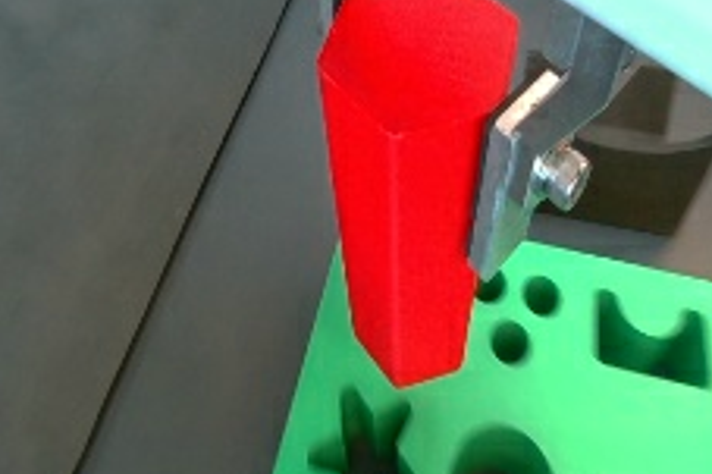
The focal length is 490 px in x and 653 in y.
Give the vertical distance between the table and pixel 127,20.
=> around 8.1 centimeters
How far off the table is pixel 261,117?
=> around 0.0 centimeters
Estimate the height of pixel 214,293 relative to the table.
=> around 0.0 centimeters
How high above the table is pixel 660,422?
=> around 4.9 centimeters
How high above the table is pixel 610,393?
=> around 4.8 centimeters
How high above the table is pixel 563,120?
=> around 21.3 centimeters
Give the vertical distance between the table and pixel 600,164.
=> around 4.4 centimeters
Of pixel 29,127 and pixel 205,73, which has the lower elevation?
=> pixel 205,73
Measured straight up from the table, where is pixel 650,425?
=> around 4.8 centimeters
